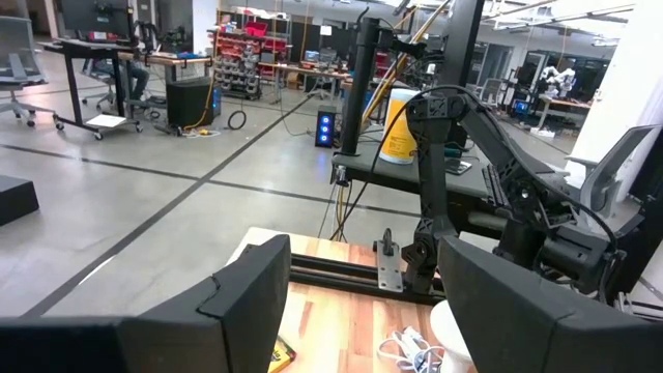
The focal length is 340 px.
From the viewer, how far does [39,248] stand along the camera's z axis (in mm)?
1912

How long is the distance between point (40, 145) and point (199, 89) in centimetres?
171.2

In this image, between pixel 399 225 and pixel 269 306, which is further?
pixel 399 225

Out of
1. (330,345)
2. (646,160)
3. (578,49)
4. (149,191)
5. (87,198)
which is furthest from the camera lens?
(578,49)

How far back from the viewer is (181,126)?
4131 mm

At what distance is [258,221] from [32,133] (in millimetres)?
2879

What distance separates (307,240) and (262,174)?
8.380ft

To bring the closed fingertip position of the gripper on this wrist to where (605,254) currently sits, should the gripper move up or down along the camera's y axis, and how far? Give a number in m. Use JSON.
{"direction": "down", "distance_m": 0.062}

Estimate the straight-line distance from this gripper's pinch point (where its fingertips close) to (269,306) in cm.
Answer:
3.8

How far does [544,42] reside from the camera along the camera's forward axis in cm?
453.6

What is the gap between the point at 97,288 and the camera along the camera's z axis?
1682 mm

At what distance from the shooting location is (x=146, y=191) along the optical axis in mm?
2688

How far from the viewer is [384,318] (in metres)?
0.630

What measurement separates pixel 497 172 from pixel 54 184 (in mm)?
3186

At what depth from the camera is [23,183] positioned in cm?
215.4

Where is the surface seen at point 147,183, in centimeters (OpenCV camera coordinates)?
(-156.7, -4.8, 279.9)

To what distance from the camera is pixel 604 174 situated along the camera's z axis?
1.972m

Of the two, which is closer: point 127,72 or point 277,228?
point 277,228

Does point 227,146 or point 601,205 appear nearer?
point 601,205

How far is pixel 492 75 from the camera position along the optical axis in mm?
4830

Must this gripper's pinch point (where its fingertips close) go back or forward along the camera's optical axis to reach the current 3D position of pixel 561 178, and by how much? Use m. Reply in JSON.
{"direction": "forward", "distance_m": 0.354}

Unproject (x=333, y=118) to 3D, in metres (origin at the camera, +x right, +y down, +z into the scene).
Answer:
(-0.017, -0.896, 4.244)

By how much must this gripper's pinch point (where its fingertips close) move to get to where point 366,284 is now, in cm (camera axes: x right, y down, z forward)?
(5.6, 17.7, 58.3)

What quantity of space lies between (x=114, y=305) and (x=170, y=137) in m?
2.730

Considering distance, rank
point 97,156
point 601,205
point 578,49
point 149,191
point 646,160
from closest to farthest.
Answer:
1. point 601,205
2. point 149,191
3. point 97,156
4. point 646,160
5. point 578,49

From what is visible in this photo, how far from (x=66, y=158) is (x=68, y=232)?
4.507ft

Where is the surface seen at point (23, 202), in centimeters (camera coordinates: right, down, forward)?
(-202.9, 8.4, 216.5)
